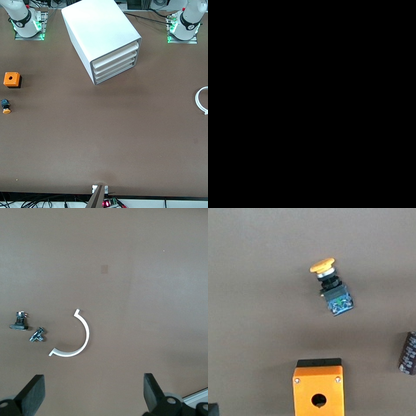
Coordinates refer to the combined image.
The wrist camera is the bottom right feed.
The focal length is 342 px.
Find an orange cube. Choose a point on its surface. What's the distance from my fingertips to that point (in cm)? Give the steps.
Where the fingertips would meet: pixel (322, 414), depth ≈ 16.4 cm
Orange cube: pixel (316, 392), depth ≈ 49.2 cm
Forward = object depth − fingertip depth = 49.2 − 16.4 = 32.8 cm
Right of the fingertips ≈ -3.0 cm
Down from the fingertips ≈ 8.8 cm
Distance = √(forward² + right² + down²) = √(32.8² + (-3.0)² + 8.8²) = 34.1 cm
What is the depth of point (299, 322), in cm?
53.6
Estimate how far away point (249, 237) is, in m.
0.51
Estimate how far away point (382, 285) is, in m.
0.53
